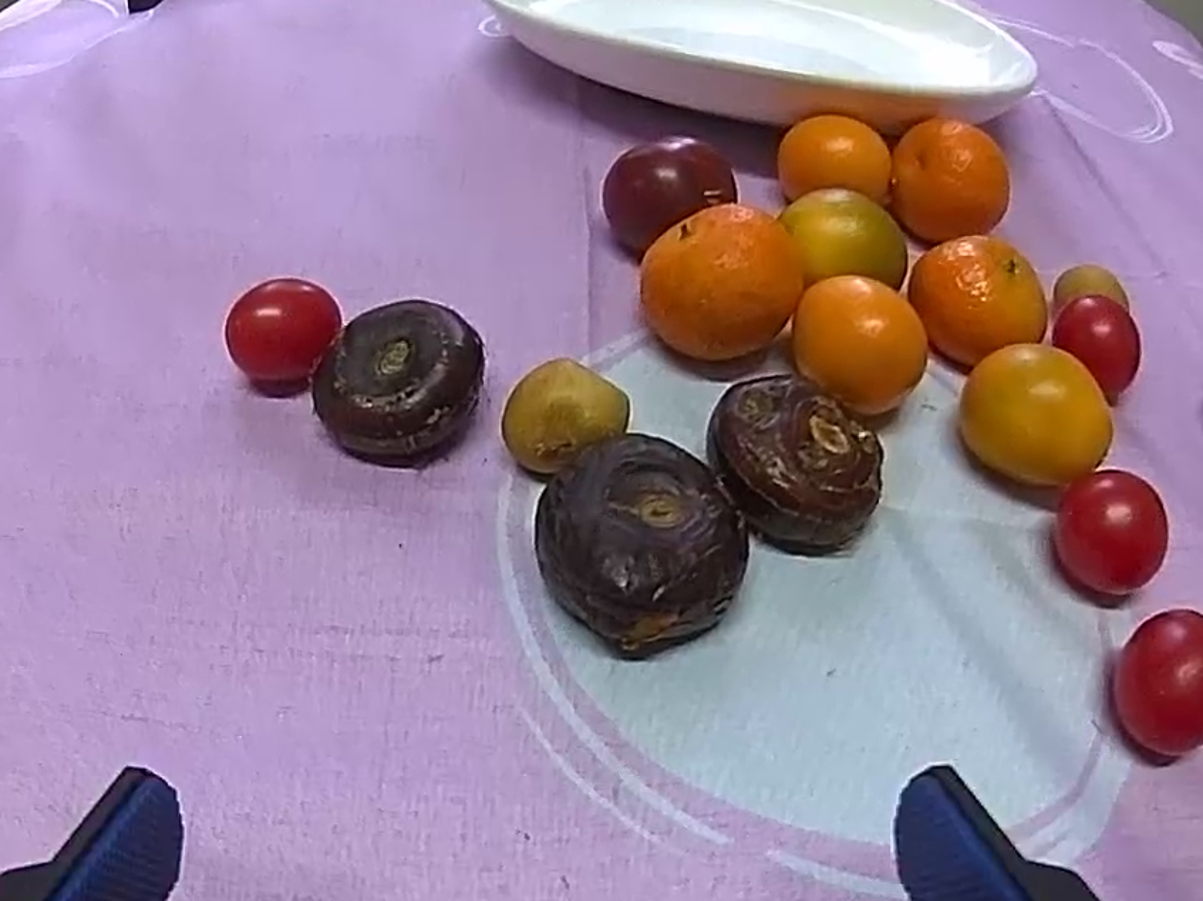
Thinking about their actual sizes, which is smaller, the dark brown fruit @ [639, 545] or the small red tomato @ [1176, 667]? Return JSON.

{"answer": "small red tomato"}

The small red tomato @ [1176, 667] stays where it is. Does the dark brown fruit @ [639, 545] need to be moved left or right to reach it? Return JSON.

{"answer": "right"}

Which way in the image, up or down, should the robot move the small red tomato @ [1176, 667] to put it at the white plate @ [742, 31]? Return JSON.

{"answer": "up"}

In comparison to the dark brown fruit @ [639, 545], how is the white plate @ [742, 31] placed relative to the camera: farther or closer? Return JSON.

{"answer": "farther"}

